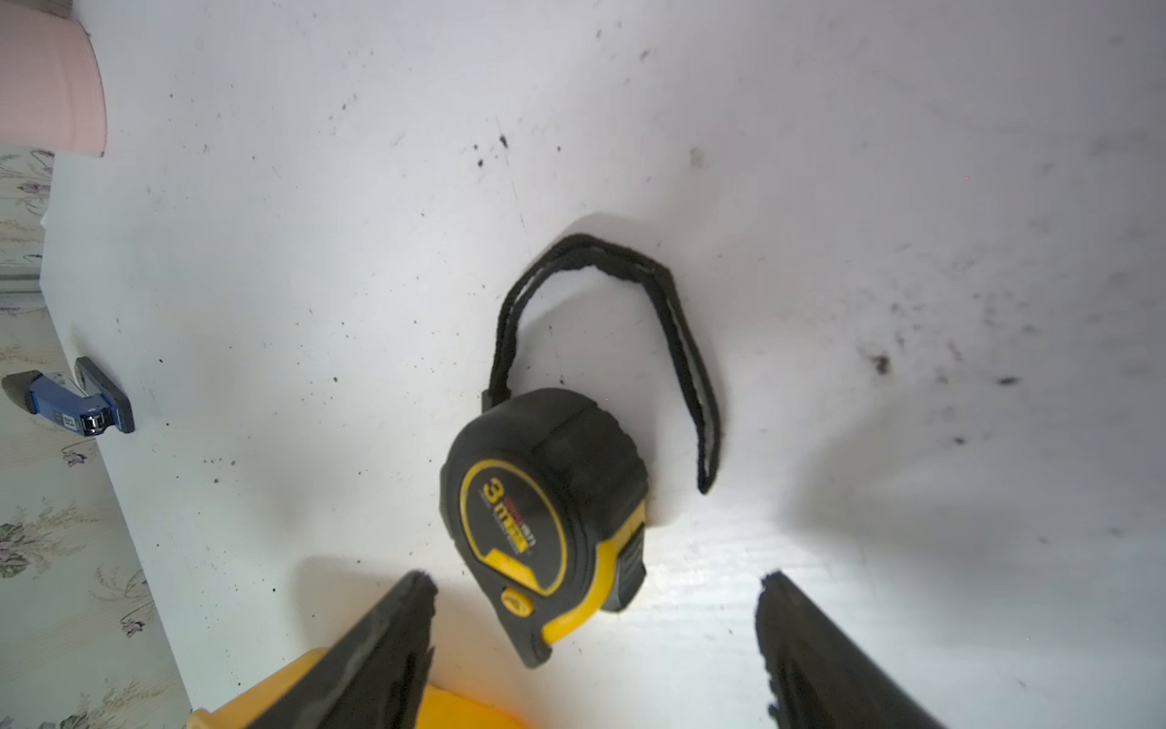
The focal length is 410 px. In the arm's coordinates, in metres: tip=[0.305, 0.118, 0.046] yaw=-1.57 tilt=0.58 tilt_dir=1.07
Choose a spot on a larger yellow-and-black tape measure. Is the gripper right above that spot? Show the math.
Larger yellow-and-black tape measure: pixel (544, 474)
Spot straight below the gripper: (606, 573)
Gap right in the image ~ -0.015 m
Gap up in the image ~ 0.023 m
Image right, in the arm's axes = (cos(yaw), sin(yaw)) = (cos(-1.57), sin(-1.57)) = (0.001, -1.000)
Image up, in the arm's axes = (-sin(yaw), cos(yaw)) = (1.000, 0.001)
Move = gap right * image right + gap up * image up = -0.015 * (0.001, -1.000) + 0.023 * (1.000, 0.001) = (0.023, 0.015) m
Goal = tip + move = (0.305, 0.118) + (0.023, 0.015) = (0.328, 0.133) m
Distance to move = sqrt(0.023**2 + 0.015**2) = 0.027 m
Lined up (within 0.02 m)? 0.027 >= 0.02, so no
